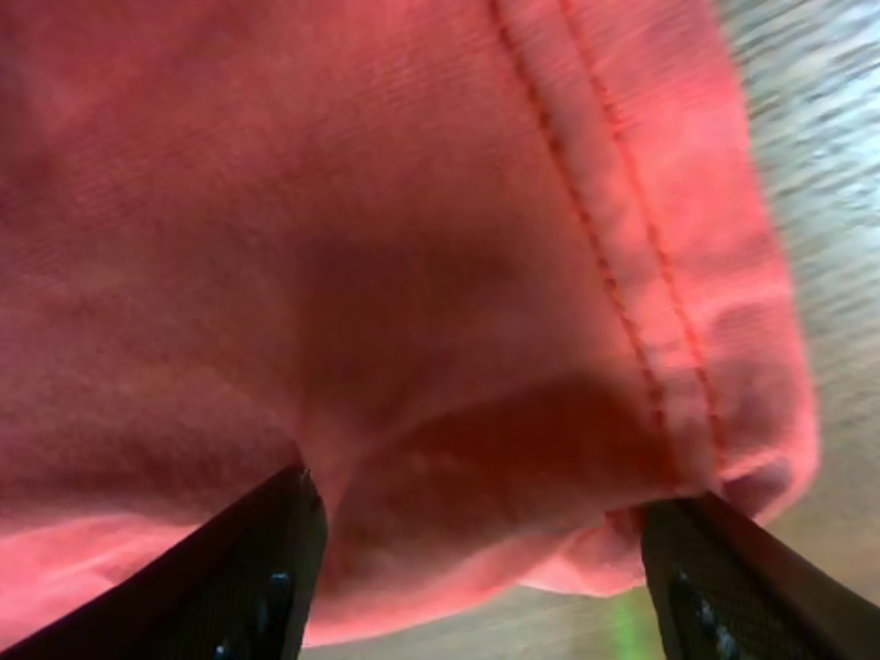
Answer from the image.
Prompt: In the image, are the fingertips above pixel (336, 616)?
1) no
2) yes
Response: 2

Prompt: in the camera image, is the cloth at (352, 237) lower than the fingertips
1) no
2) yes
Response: 1

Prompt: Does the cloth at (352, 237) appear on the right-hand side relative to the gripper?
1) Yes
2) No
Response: 2

